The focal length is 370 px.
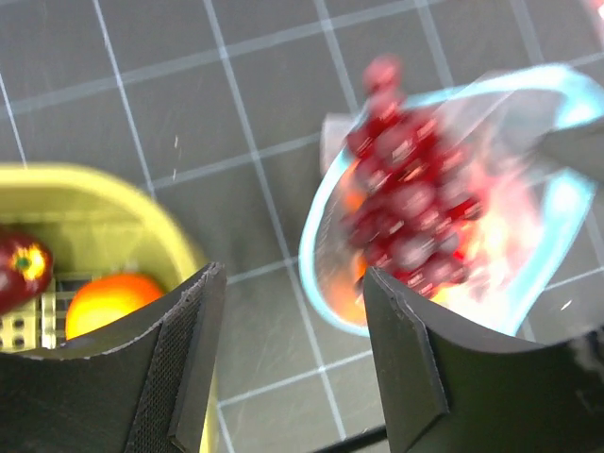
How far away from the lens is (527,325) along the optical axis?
0.374m

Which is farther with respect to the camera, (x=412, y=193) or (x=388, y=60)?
(x=388, y=60)

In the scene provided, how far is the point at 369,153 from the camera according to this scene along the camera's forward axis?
0.619ft

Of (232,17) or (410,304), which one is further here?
(232,17)

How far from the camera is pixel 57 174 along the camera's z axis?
0.183 metres

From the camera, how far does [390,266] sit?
205mm

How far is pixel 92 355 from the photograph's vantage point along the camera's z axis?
0.185 feet

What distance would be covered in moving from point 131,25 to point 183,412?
0.383 m

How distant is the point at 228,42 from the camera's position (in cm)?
36.3

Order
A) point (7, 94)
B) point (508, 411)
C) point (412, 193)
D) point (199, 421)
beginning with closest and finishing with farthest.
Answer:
point (508, 411) < point (199, 421) < point (412, 193) < point (7, 94)

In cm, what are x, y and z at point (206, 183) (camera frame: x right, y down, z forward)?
(-9.3, -4.3, 35.5)

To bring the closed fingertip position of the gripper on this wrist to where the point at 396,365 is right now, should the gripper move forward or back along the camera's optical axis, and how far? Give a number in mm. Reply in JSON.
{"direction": "back", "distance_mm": 47}

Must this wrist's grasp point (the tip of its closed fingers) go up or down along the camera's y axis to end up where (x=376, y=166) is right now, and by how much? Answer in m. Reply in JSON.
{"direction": "up", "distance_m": 0.049}

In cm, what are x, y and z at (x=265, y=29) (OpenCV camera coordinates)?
(-3.7, -19.8, 36.7)

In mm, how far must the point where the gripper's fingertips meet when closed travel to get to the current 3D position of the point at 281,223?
211

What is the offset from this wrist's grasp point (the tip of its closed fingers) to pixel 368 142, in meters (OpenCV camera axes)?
(0.037, -0.062, 0.039)

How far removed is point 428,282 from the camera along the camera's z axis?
7.98 inches

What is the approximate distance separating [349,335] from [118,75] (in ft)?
1.102

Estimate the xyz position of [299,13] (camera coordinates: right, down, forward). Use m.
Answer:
(-0.003, -0.216, 0.370)

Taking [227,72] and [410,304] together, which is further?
[227,72]

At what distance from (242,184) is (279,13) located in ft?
0.580

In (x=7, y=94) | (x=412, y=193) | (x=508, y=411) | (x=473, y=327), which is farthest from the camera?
(x=7, y=94)

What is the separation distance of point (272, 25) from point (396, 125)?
0.252 m

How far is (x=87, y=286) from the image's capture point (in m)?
0.276

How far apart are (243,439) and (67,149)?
1.048ft

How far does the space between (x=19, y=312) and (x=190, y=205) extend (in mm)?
171

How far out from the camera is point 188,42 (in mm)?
360
